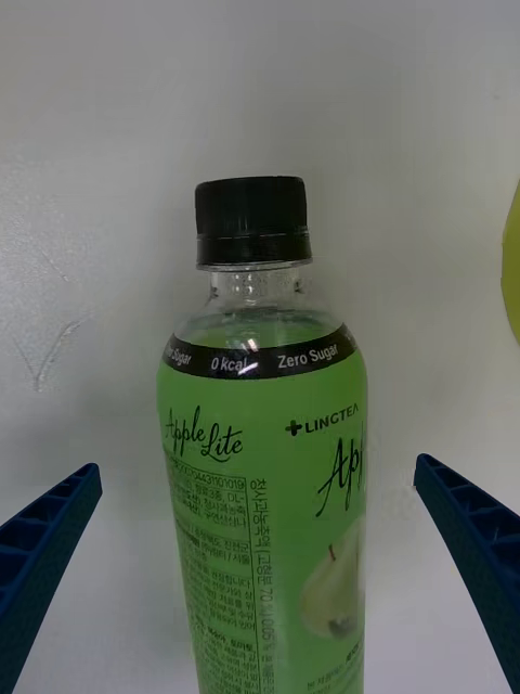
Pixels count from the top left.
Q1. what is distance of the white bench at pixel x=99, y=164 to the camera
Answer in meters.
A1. 0.131 meters

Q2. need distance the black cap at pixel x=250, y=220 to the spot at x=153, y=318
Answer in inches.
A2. 2.3 inches

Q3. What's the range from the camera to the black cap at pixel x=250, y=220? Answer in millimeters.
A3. 106 millimeters

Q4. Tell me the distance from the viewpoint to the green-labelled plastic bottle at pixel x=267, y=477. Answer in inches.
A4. 4.1 inches

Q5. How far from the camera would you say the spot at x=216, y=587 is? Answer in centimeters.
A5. 12.0 centimeters

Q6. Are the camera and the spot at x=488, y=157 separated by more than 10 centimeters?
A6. yes

